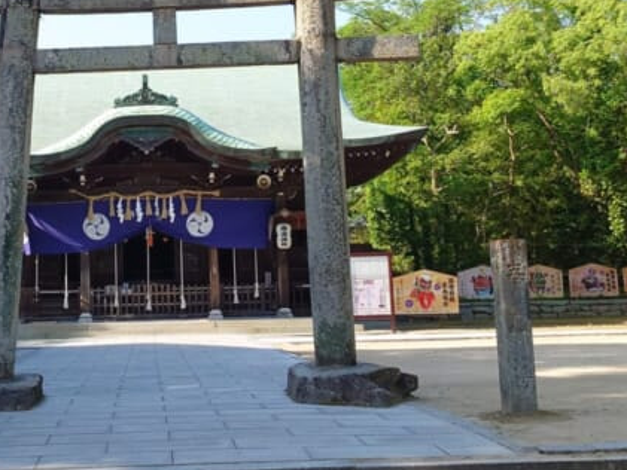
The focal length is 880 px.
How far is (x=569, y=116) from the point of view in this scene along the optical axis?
27.5 metres

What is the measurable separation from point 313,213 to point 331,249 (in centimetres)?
38

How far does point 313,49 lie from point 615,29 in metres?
20.9

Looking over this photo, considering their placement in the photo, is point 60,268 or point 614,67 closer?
point 60,268

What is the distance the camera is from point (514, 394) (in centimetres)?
743

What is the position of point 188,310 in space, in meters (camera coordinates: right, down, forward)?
(-3.10, 1.82, 21.53)

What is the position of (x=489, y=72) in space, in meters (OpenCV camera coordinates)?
(5.16, -4.95, 27.34)

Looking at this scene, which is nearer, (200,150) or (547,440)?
(547,440)

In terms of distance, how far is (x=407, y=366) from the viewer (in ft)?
40.9

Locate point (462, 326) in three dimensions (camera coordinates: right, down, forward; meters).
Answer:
(3.59, 2.23, 23.05)

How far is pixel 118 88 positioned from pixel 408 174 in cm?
940

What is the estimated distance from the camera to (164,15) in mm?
8256

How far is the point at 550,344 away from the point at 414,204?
39.1 ft

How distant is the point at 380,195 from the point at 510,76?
5.23 meters

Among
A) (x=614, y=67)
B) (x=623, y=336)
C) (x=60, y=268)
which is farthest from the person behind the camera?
(x=614, y=67)

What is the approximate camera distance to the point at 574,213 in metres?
29.0

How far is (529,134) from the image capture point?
28034 millimetres

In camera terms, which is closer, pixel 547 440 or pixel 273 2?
pixel 547 440

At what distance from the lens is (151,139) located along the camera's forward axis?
19834 mm

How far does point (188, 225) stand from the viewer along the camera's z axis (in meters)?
21.1

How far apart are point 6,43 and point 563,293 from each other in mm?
21018

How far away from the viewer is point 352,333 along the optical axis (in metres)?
8.22

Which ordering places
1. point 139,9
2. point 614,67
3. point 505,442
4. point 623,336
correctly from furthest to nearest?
point 614,67, point 623,336, point 139,9, point 505,442
